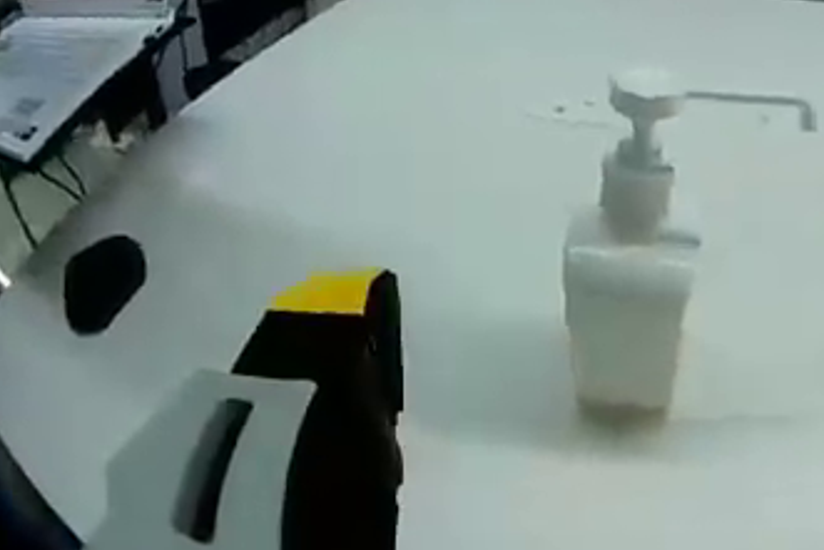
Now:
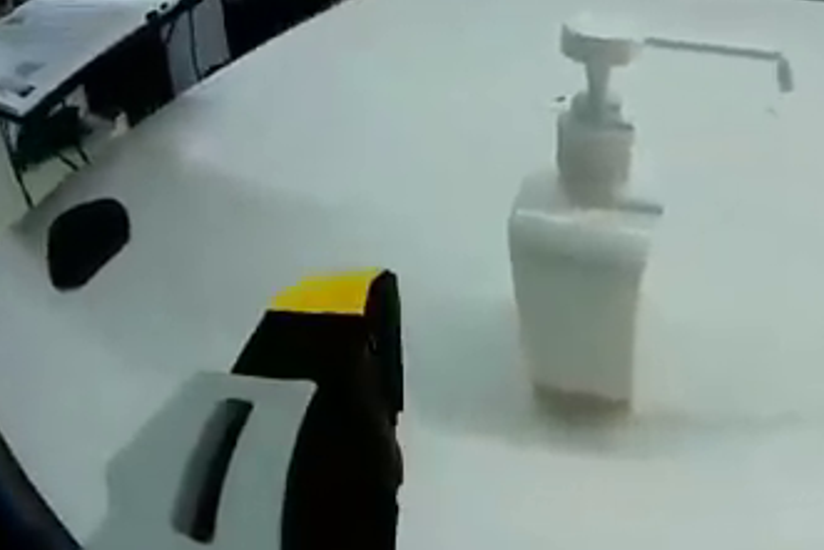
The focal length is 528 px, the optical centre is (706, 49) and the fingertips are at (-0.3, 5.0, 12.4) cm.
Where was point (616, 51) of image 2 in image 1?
[662, 107]
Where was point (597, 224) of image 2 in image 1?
[640, 257]
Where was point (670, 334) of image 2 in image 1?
[694, 347]
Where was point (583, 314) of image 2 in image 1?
[631, 339]
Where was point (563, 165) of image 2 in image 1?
[607, 203]
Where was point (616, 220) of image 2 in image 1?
[656, 252]
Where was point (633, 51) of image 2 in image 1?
[677, 105]
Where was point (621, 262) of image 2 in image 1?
[667, 292]
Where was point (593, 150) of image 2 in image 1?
[638, 191]
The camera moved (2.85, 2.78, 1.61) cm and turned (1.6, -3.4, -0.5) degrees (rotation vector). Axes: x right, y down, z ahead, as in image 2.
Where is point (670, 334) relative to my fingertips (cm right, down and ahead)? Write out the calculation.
In image 1: (694, 347)
Lens distortion: large, but it mostly cancels out here
With the camera's turn undone = (694, 347) rotated by (-1.6, 3.4, 0.5) degrees = (723, 367)
Shift in x = 723 - 670 = 53 px
Pixels from centre = 723 - 706 = 17 px
Depth = (focal length * move right - pixels from centre * move ahead) / shift = (528 * 2.85 - 17 * 1.61) / 53 = (1504.8 - 27.37) / 53 = 1477.43 / 53 = 27.9 cm
Right of the camera ~ -2.1 cm
Down from the camera ~ 16.8 cm
Offset = (right, down, depth) - fingertips = (-2.1, 16.8, 27.9) - (-0.3, 5.0, 12.4) = (-1.8, 11.8, 15.5) cm
Between the fingers? no
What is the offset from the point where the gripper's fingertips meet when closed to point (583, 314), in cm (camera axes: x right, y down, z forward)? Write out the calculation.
In image 1: (631, 339)
Lens distortion: large, but it mostly cancels out here
With the camera's turn undone = (631, 339) rotated by (-1.6, 3.4, 0.5) degrees = (659, 356)
Shift in x = 659 - 583 = 76 px
Pixels from centre = 659 - 706 = -47 px
Depth = (focal length * move right - pixels from centre * move ahead) / shift = (528 * 2.85 - (-47) * 1.61) / 76 = (1504.8 - (-75.67)) / 76 = 1580.47 / 76 = 20.8 cm
Right of the camera ~ -5.4 cm
Down from the camera ~ 11.7 cm
Offset = (right, down, depth) - fingertips = (-5.4, 11.7, 20.8) - (-0.3, 5.0, 12.4) = (-5.1, 6.7, 8.4) cm
Between the fingers? no
